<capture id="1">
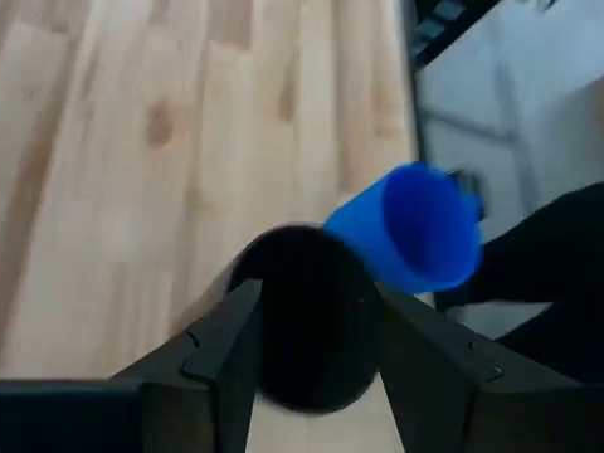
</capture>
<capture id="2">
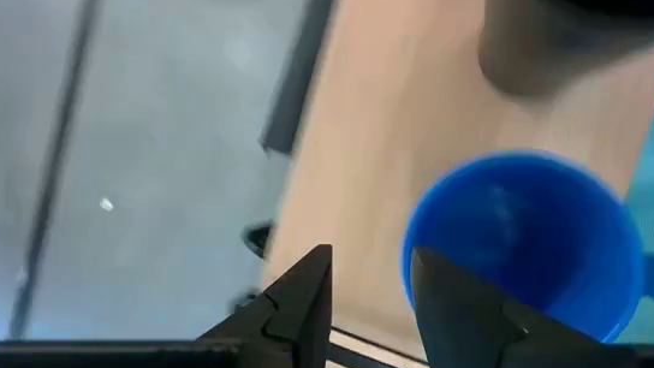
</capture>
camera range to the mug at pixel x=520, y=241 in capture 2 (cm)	22.4
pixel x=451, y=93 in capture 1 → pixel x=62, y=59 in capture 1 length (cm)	188.1
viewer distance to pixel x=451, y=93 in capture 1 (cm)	188.9
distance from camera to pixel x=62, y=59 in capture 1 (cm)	28.5
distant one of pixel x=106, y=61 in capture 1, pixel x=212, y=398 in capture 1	pixel x=106, y=61 in capture 1
